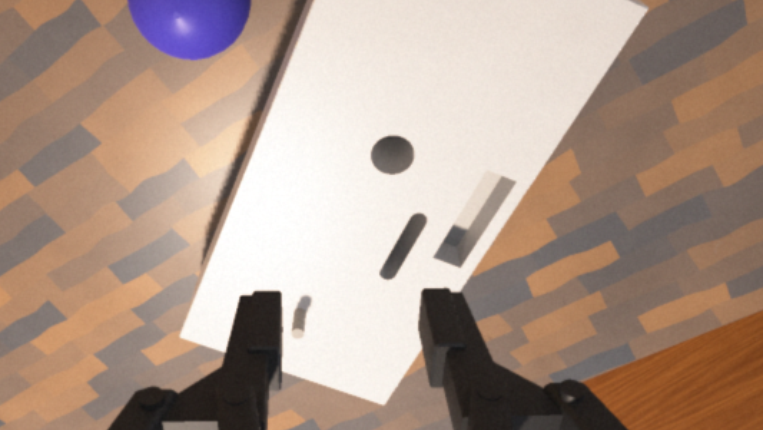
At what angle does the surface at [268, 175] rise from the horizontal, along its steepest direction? Around 0 degrees.
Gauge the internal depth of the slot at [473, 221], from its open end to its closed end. Around 1.4cm.
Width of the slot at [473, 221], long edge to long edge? Around 1.2cm.
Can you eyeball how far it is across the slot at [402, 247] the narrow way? Around 0.7cm.
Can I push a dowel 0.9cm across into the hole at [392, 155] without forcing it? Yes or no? Yes.
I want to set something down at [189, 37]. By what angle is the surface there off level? Around 25 degrees.
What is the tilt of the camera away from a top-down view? Around 32 degrees.
